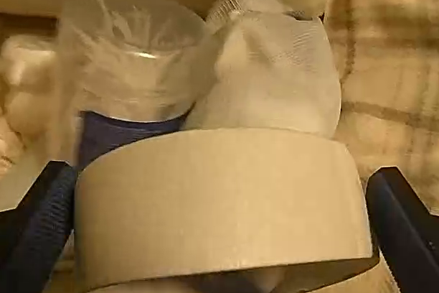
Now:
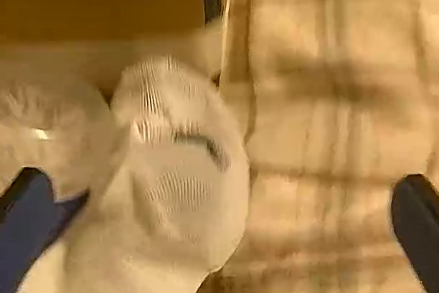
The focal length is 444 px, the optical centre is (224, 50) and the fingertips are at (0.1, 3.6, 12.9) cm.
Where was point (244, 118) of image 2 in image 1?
[343, 60]
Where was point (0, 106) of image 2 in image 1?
[112, 29]
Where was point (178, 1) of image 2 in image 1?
out of view
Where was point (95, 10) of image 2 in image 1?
out of view
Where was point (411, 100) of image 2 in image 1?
out of view
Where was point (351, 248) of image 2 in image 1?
[431, 186]
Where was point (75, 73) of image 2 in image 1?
[186, 2]
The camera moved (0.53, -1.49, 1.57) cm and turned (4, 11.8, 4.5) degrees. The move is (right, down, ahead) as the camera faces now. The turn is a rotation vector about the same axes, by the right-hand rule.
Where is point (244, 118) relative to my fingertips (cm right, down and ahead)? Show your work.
Same point in image 1: (343, 60)
Lens distortion: small
With the camera's turn undone = (343, 60) rotated by (-4, -11.8, -4.5) degrees = (251, 85)
Disparity in y = 85 - 118 = -33 px
Pixels from centre = 85 - 50 = 35 px
Depth = (focal length × move down - pixels from centre × move ahead) / disparity = (444 × (-1.49) - 35 × 1.57) / (-33) = (-661.56 - 54.95) / (-33) = -716.51 / (-33) = 21.7 cm
Right of the camera = (x - centre x) × depth / focal length = (244 - 224) × 21.7 / 444 = 1.0 cm
Down from the camera = (y - centre y) × depth / focal length = (118 - 50) × 21.7 / 444 = 3.3 cm
From the fingertips = (right, down, depth) - fingertips = (1.0, 3.3, 21.7) - (0.1, 3.6, 12.9) = (0.9, -0.3, 8.8) cm
Would closing now pinch that exact spot? no
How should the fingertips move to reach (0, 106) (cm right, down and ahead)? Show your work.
Same point in image 1: (112, 29)
Lens distortion: too large to triangulate
Estimated depth ≈ 15.3 cm
Right of the camera ≈ -8.5 cm
Down from the camera ≈ 2.1 cm
From the fingertips = (right, down, depth) - fingertips = (-8.5, 2.1, 15.3) - (0.1, 3.6, 12.9) = (-8.6, -1.5, 2.4) cm
Would closing now pinch that exact spot? no
